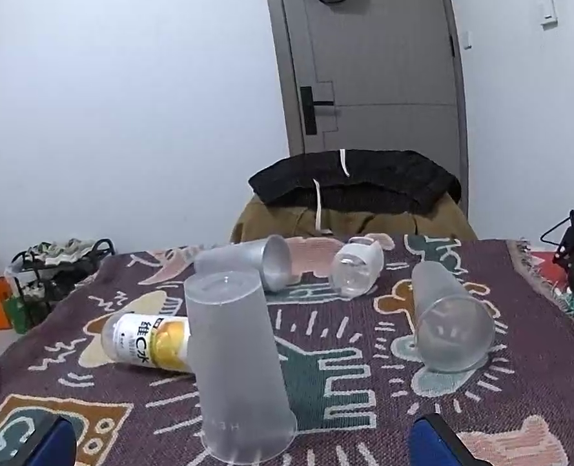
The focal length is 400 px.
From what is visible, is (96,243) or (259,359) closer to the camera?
(259,359)

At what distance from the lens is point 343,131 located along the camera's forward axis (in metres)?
1.868

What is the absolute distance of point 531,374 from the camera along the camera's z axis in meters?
0.347

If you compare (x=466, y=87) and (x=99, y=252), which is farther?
(x=99, y=252)

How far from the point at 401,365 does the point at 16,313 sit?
2.478 metres

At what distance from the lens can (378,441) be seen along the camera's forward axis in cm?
29.8

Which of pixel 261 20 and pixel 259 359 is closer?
pixel 259 359

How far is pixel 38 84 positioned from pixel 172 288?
193.7cm

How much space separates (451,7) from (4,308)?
3.128m

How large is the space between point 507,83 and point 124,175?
185.9 centimetres

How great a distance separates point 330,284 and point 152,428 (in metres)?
0.357

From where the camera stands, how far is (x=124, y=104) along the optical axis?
1874 millimetres

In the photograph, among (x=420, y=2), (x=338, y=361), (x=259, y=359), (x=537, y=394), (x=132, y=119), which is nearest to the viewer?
(x=259, y=359)

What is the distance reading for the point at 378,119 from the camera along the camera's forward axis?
184.0 cm

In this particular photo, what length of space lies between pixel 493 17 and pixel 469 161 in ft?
2.524

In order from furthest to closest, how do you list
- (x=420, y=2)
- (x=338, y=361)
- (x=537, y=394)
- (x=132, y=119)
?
(x=132, y=119)
(x=420, y=2)
(x=338, y=361)
(x=537, y=394)

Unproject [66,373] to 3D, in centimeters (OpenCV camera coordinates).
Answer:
(-28.0, 17.1, 42.6)

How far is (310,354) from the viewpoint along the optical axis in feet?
1.434

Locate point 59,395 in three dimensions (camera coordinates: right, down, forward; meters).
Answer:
(-0.265, 0.183, 0.381)

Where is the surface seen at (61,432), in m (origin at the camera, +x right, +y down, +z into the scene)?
(-0.060, 0.051, 0.083)

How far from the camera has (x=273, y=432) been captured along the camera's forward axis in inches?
11.50

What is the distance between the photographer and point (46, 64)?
1.804 meters

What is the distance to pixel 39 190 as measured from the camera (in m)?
2.023
